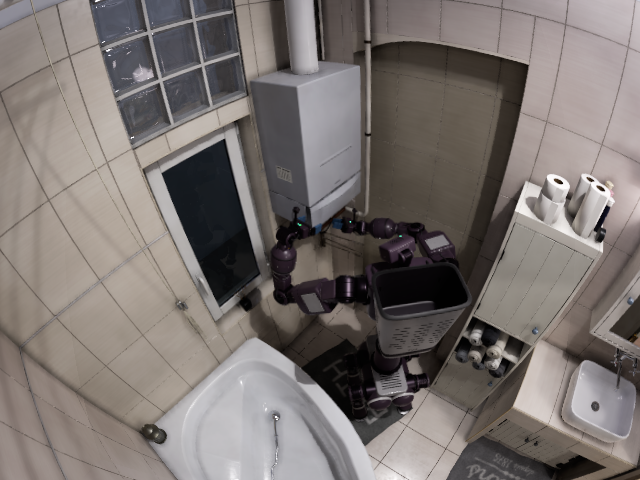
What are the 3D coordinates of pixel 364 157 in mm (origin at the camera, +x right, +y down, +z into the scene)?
(273, -506, 1935)

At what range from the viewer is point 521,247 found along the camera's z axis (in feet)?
3.742

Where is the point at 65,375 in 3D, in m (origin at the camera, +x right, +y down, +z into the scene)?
(-1.158, 0.616, 1.066)

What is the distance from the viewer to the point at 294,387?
1940 mm

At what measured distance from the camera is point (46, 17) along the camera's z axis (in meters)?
0.560

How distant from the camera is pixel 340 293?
134.7cm

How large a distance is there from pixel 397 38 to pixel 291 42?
1.567ft

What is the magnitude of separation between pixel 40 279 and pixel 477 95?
1978mm

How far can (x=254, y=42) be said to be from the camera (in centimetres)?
122.7

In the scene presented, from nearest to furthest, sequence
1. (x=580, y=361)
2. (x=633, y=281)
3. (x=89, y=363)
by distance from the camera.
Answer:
(x=633, y=281) → (x=89, y=363) → (x=580, y=361)

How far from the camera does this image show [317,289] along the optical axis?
4.670 ft

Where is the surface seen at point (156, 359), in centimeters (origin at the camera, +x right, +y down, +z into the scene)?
(-87.9, 64.3, 151.3)

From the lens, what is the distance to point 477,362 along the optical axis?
5.333 feet

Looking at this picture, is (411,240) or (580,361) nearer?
(411,240)

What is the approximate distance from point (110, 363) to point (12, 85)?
1271mm

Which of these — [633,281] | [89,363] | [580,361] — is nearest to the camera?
[633,281]

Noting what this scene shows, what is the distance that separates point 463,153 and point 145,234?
154.1cm

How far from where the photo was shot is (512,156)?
3.996ft

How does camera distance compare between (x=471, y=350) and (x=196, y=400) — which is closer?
(x=471, y=350)

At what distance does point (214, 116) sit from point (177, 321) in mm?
1036

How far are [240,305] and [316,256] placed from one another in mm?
695

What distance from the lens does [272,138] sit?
56.62 inches

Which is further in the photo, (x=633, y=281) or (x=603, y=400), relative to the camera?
(x=603, y=400)
